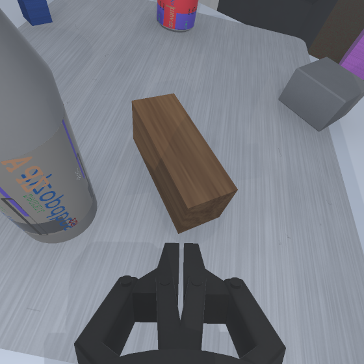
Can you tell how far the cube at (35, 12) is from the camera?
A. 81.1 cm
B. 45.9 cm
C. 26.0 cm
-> C
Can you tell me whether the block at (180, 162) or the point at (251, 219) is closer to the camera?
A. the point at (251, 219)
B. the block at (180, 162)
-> B
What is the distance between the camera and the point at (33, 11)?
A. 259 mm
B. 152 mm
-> A
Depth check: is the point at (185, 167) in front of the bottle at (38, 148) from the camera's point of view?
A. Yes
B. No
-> B
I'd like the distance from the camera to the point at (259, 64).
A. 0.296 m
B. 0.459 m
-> A
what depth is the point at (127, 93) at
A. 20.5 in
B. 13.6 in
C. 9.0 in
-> C
